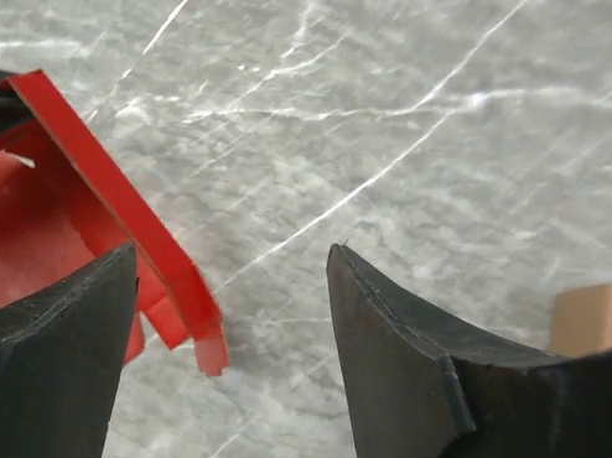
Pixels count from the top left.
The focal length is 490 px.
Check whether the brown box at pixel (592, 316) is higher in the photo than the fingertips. no
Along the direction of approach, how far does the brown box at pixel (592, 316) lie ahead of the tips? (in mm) roughly 42 millimetres
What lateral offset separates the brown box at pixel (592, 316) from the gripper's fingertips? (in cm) right by 19.9 centimetres
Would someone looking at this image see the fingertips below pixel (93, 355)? no
